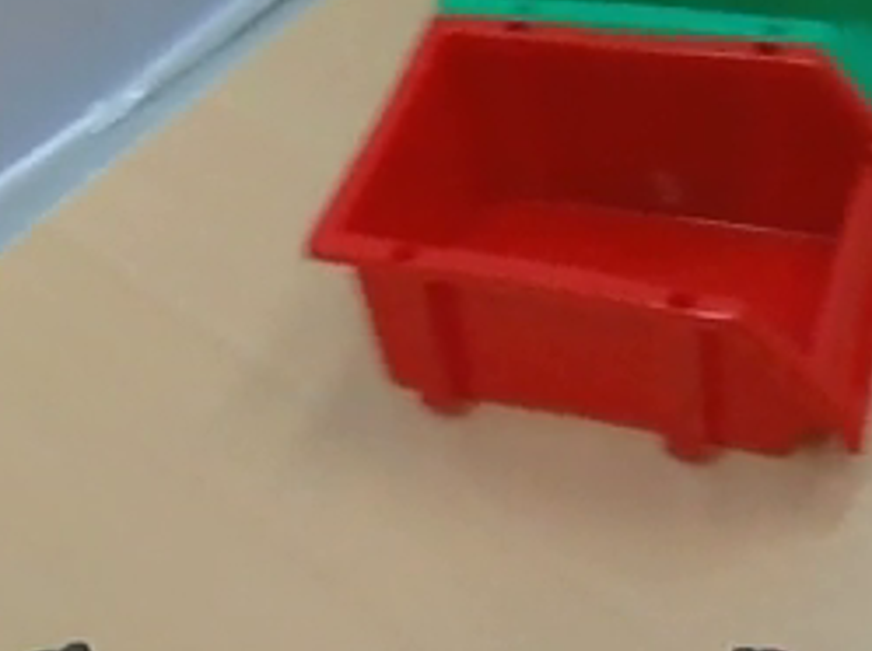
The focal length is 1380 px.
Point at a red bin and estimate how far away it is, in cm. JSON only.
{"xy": [642, 232], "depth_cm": 51.7}
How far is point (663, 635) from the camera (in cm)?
42.5
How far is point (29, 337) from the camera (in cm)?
54.7
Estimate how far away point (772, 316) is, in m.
0.48
